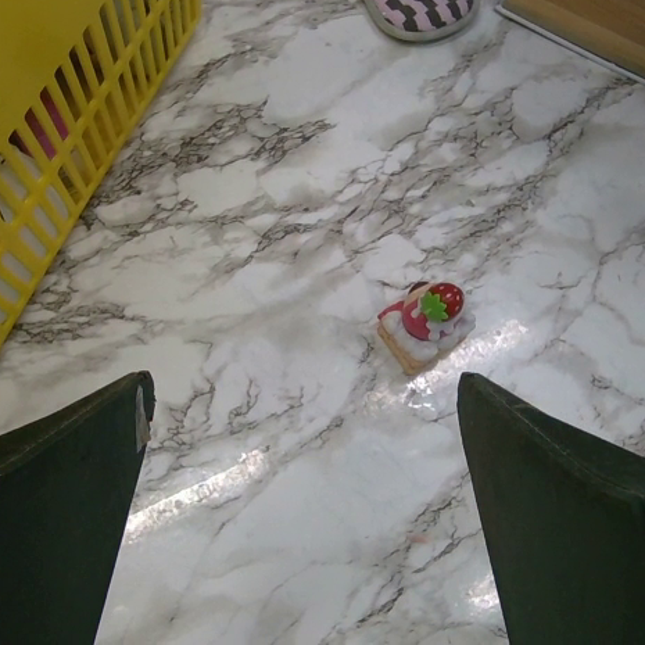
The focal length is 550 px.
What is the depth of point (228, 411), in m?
0.334
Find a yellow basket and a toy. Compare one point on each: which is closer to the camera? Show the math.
Yellow basket: pixel (15, 83), depth ~ 25.7 cm
Toy: pixel (423, 326), depth ~ 30.9 cm
Depths: 25.7 < 30.9
Closer to the camera: yellow basket
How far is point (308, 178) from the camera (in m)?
0.396
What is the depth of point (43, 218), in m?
0.325
